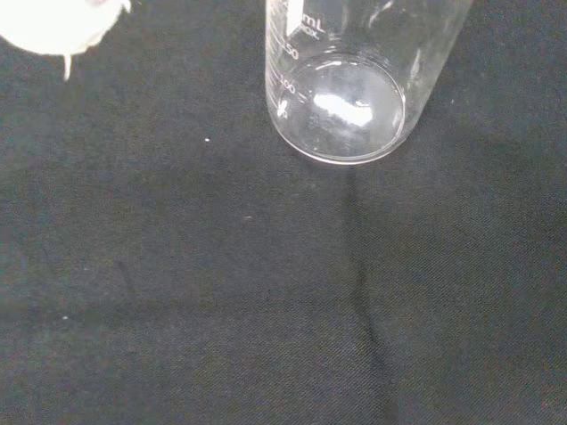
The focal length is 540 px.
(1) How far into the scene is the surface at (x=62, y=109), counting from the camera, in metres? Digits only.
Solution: 0.225
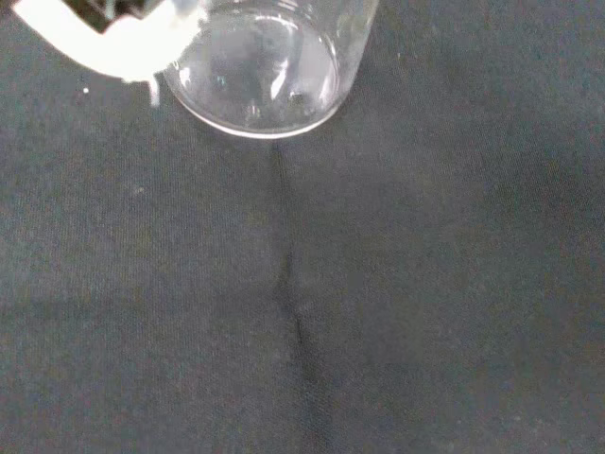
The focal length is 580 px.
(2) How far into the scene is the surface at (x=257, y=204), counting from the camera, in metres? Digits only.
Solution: 0.189
